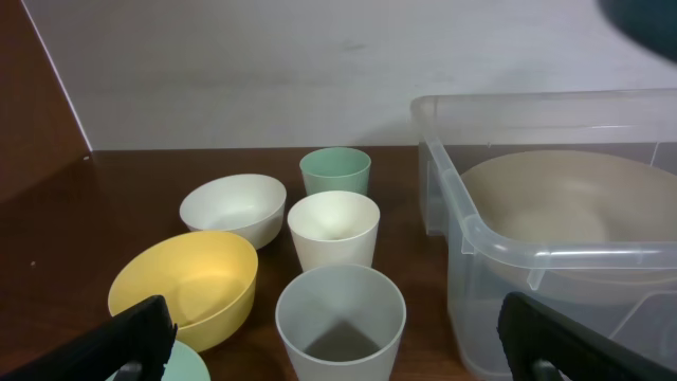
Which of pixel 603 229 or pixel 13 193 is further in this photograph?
pixel 13 193

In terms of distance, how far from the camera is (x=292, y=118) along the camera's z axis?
617mm

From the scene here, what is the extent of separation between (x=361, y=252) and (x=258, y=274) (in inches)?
5.21

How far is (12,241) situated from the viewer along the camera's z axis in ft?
1.410

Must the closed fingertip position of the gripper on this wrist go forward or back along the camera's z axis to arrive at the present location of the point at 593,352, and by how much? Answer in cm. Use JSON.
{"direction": "back", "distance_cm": 3.3}

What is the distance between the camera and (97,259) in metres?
0.389

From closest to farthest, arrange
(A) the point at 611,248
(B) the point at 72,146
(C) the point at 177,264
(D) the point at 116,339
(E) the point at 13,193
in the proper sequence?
(D) the point at 116,339 < (A) the point at 611,248 < (C) the point at 177,264 < (E) the point at 13,193 < (B) the point at 72,146

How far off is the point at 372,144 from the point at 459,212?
43.6 centimetres

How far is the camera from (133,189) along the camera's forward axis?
53.3 cm

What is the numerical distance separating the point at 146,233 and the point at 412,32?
18.86 inches

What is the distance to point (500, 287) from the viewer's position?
0.205 metres

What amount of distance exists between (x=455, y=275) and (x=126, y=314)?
220mm

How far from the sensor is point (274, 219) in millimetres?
374

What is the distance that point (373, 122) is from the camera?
609 millimetres

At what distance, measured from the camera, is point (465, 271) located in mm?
218

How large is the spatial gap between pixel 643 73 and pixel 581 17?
0.468ft

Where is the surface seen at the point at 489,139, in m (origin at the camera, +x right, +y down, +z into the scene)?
(0.177, -0.062, 0.406)

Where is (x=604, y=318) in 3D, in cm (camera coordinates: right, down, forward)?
(15.4, 7.4, 19.9)

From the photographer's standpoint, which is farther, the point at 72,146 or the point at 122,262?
the point at 72,146

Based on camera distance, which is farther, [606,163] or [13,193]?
[13,193]

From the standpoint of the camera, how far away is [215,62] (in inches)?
22.90

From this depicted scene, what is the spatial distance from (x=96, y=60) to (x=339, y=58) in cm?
42.8

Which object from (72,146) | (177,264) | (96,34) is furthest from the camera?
(72,146)

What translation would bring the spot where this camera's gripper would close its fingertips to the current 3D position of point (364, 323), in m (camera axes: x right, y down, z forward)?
(0.019, 0.064, 0.160)

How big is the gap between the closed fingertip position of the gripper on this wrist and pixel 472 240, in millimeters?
118

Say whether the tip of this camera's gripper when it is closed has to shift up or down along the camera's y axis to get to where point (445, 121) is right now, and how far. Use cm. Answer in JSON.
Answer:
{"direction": "up", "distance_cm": 11.5}

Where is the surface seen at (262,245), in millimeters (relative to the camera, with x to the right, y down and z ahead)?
(-85, 59, 378)
